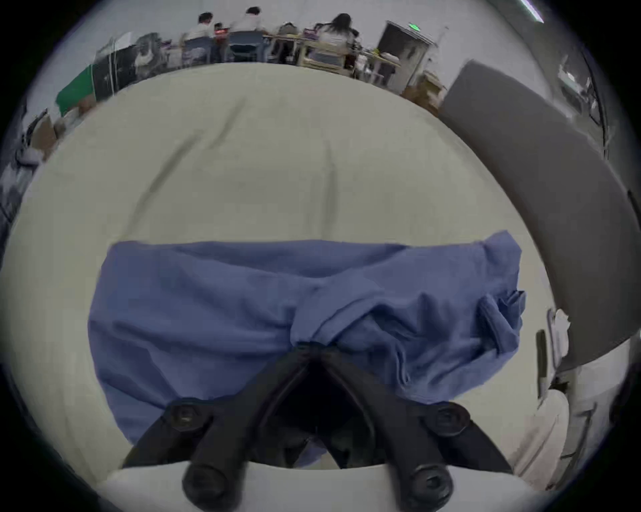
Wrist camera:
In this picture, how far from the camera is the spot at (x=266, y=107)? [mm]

296

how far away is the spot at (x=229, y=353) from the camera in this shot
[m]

0.097

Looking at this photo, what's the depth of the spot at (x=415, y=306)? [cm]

14.6

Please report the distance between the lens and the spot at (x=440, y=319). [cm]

14.8

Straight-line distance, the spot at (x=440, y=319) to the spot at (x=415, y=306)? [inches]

1.4

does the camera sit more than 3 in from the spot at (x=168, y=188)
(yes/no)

Yes.

